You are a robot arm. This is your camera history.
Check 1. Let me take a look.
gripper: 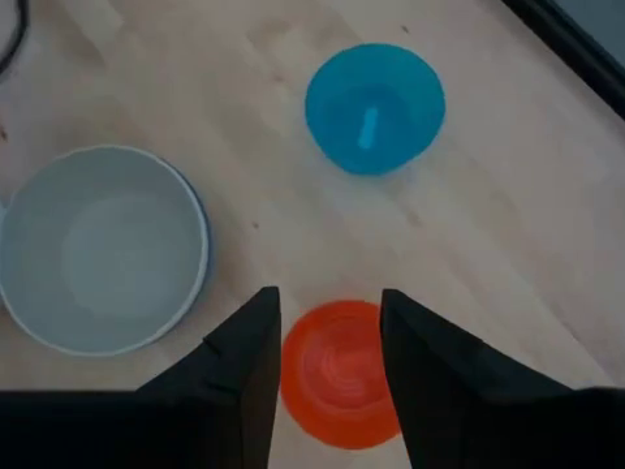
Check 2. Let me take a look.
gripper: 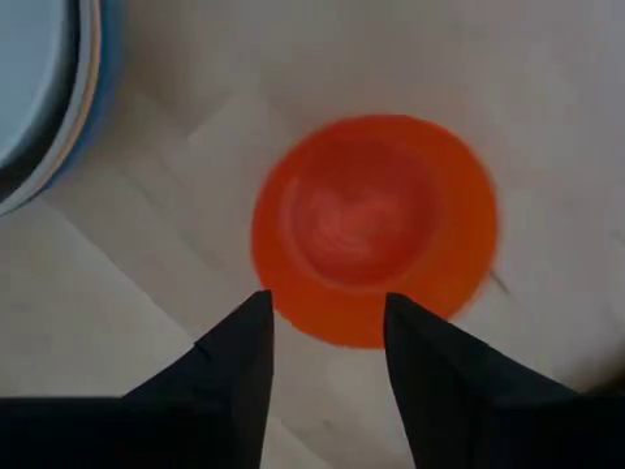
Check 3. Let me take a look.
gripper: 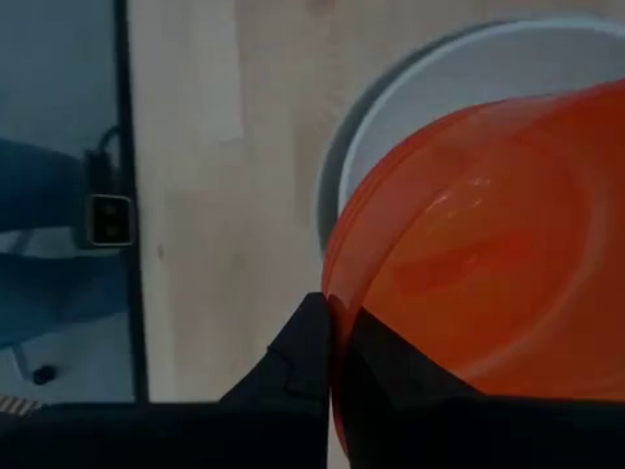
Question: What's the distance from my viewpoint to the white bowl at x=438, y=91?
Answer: 218 millimetres

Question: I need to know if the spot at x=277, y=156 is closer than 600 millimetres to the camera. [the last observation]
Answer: yes

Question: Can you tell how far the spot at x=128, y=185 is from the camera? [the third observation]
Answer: 374 millimetres

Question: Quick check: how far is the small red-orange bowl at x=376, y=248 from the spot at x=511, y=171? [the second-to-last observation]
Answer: 86 millimetres

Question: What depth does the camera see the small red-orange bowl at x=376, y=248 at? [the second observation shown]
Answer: 252 millimetres

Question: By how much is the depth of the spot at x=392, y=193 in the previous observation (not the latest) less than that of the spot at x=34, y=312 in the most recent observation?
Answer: 519 millimetres

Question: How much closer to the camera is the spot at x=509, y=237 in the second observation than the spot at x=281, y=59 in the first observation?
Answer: 176 millimetres

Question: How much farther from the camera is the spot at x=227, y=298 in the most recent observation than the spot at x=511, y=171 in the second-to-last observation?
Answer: 91 millimetres

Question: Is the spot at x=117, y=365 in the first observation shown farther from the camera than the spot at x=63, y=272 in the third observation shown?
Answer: no

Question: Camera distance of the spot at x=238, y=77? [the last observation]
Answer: 338 millimetres

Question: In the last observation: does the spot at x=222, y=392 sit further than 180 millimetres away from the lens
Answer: yes

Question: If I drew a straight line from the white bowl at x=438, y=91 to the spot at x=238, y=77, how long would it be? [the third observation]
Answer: 181 millimetres

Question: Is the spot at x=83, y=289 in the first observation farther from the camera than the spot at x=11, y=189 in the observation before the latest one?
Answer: yes

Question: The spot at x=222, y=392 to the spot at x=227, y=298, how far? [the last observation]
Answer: 76 millimetres

